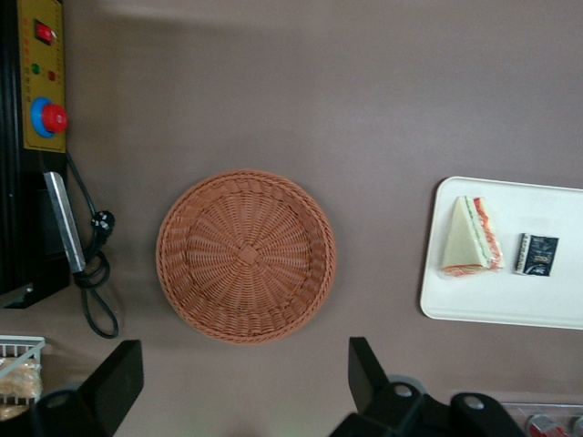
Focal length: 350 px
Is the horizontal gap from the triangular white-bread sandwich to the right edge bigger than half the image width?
No.

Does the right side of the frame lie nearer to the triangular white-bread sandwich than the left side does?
Yes.

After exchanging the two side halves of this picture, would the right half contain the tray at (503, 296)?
No.

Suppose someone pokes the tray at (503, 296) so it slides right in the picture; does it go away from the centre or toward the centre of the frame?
Away from the centre.

